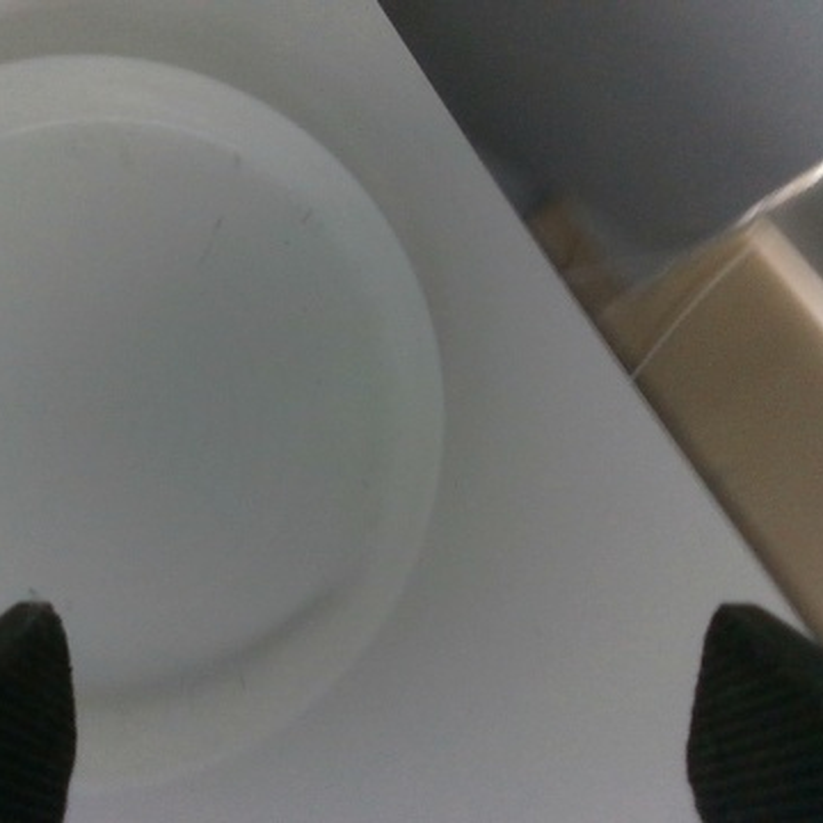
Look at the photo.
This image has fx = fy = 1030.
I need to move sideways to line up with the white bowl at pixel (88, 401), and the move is 7 centimetres left.
